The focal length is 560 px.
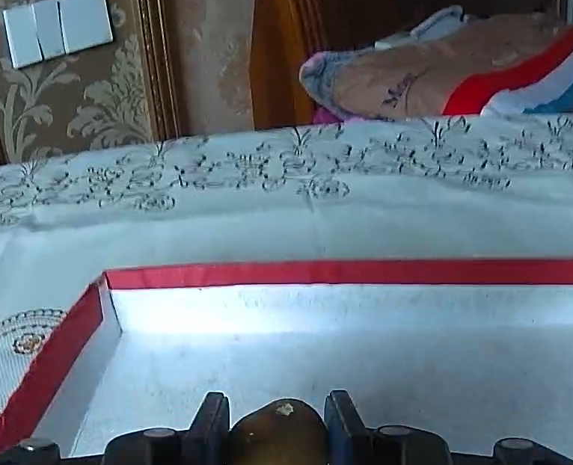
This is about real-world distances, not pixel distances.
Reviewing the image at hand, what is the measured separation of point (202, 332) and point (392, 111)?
0.759 metres

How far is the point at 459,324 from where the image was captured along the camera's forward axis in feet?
0.811

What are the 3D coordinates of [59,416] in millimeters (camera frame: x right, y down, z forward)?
(-89, 71, 199)

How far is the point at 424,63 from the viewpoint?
1046 mm

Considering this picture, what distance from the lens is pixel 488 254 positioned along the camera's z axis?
1.022 ft

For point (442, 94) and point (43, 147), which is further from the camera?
point (442, 94)

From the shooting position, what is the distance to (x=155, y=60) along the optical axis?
93.8cm

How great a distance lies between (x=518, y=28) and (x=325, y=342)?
155.2cm

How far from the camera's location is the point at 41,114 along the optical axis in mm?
801

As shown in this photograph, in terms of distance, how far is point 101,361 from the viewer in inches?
9.32

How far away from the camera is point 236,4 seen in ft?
3.604

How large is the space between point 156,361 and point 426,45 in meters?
1.109

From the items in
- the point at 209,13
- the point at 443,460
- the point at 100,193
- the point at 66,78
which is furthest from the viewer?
the point at 209,13

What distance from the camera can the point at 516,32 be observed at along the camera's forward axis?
1423 mm

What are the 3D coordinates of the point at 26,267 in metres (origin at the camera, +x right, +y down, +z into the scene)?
(-0.164, 0.020, 0.328)

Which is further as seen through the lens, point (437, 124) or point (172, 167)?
point (437, 124)

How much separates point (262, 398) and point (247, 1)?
3.481 ft

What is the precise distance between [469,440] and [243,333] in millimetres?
113

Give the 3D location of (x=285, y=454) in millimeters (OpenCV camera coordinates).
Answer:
(0, 53, 128)

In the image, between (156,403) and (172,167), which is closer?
(156,403)

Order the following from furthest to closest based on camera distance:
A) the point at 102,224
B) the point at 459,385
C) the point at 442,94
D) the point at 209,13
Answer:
the point at 209,13
the point at 442,94
the point at 102,224
the point at 459,385

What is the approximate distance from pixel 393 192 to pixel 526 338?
0.560ft

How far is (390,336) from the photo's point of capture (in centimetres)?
24.7
